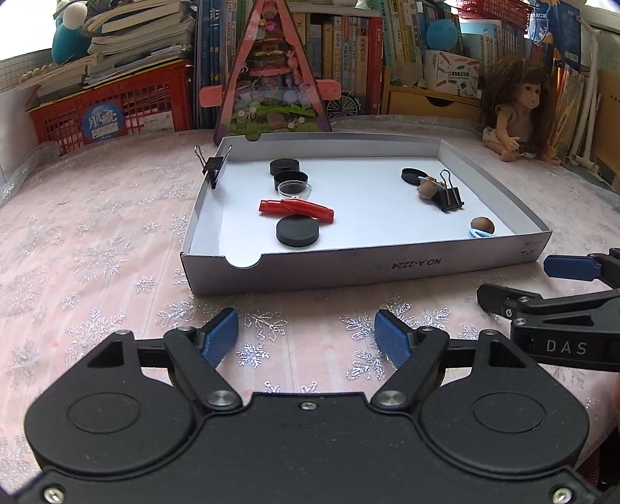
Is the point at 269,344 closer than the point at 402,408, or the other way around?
the point at 402,408

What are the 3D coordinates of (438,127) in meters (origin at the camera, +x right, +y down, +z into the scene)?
(0.266, -0.239, 0.515)

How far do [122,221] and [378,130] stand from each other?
1.392 feet

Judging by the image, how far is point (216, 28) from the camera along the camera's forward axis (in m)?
0.388

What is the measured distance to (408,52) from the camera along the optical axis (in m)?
0.514

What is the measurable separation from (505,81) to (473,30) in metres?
0.221

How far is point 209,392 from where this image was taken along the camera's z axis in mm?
61

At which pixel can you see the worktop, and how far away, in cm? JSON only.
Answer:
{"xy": [116, 240], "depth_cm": 21.9}

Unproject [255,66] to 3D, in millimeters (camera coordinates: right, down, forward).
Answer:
(-80, -271, 376)

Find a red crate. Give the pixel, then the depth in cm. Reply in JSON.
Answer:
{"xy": [112, 113], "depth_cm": 42.2}

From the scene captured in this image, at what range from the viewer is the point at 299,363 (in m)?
0.146

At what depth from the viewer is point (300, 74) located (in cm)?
39.0

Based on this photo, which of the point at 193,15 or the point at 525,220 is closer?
the point at 525,220

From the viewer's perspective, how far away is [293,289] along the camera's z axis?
18.3 cm

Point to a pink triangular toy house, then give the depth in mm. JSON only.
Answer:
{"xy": [271, 78], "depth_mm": 389}

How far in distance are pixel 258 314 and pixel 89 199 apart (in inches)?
11.12

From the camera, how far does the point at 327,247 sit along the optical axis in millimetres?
220

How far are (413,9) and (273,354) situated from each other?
0.699m

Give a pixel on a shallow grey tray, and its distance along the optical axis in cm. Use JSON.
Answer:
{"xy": [349, 268], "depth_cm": 17.7}

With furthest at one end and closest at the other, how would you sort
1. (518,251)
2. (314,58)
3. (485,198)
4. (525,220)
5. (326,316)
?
(314,58)
(485,198)
(525,220)
(518,251)
(326,316)

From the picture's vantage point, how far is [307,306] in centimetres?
17.6
